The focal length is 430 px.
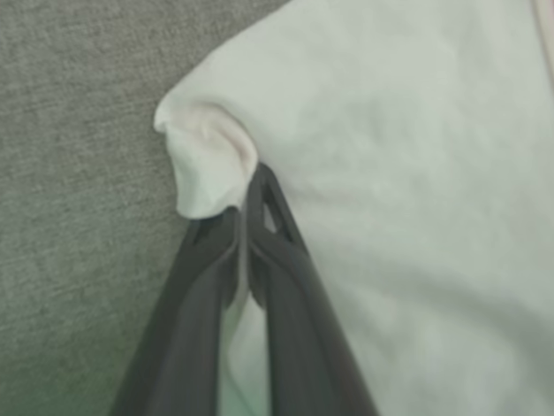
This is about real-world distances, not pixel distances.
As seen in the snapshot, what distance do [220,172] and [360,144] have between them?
0.105ft

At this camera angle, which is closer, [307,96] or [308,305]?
[308,305]

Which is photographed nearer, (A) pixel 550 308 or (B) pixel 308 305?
(B) pixel 308 305

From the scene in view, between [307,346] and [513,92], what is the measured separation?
0.077 m

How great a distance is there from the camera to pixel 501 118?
0.102 metres

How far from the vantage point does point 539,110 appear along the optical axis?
10.4 cm

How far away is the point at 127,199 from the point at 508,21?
0.096 m

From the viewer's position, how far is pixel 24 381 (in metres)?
0.089

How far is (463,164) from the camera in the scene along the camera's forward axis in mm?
102

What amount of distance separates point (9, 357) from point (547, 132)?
13.0 centimetres

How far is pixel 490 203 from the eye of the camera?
0.105 metres

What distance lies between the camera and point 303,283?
2.95 inches

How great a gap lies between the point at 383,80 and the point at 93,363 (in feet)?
0.289

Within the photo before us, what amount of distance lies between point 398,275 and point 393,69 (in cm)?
4.6

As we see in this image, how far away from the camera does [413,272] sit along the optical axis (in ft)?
0.341

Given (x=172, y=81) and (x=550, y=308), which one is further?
(x=550, y=308)

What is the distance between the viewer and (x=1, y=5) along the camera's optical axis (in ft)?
0.254

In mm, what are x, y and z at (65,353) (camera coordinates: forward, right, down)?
(90, -45, 31)

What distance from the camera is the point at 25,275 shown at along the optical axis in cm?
8.6

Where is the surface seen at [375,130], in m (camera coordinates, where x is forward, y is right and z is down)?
(0.097, 0.022, -0.017)

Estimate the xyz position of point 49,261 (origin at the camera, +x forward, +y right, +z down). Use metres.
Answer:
(0.087, -0.047, 0.011)
